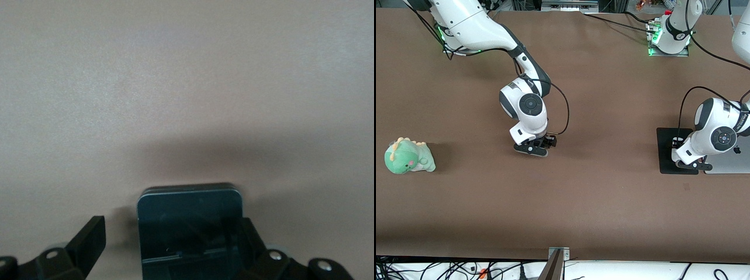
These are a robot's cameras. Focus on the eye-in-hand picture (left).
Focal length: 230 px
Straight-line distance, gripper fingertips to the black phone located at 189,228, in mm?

14 mm

